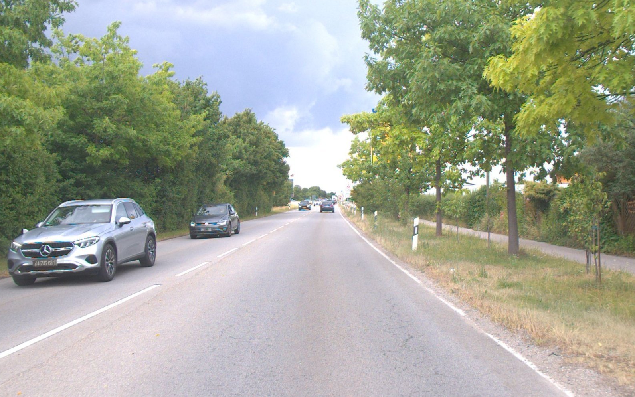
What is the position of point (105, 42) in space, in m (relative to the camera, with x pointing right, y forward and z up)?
(-8.32, 25.37, 5.87)

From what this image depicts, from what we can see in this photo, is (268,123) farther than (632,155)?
Yes

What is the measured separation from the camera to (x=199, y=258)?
54.7ft

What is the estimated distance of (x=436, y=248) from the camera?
1766 cm

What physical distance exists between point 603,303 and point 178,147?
23.9m

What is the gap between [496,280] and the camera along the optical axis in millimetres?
11122

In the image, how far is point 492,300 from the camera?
890 centimetres

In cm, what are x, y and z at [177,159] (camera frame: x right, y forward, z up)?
(-676, 3122, 180)

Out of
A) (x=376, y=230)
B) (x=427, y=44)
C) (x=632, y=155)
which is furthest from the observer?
(x=376, y=230)

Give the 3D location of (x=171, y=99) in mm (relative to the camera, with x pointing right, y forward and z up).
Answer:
(-6862, 30375, 4470)

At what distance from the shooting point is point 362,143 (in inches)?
2262

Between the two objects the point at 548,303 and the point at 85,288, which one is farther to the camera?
the point at 85,288

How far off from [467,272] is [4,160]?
1384 centimetres

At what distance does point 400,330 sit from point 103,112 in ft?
77.8

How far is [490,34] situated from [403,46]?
2541 mm

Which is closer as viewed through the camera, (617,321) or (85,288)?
(617,321)

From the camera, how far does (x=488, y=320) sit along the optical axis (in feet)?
26.3

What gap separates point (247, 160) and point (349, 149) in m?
9.34

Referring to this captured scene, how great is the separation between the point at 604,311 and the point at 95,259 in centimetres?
929

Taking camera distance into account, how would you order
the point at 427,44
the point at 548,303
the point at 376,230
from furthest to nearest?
the point at 376,230
the point at 427,44
the point at 548,303

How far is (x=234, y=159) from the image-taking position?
52.1 metres

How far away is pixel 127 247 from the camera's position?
14501mm

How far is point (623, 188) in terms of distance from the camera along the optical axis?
1964 centimetres
